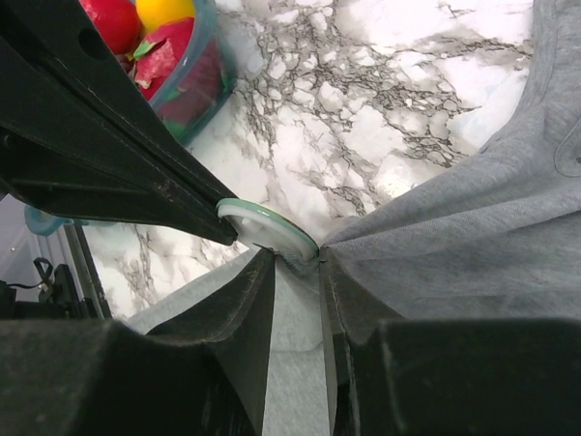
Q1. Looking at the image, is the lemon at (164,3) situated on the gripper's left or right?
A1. left

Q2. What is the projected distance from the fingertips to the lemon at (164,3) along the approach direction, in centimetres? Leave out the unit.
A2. 39

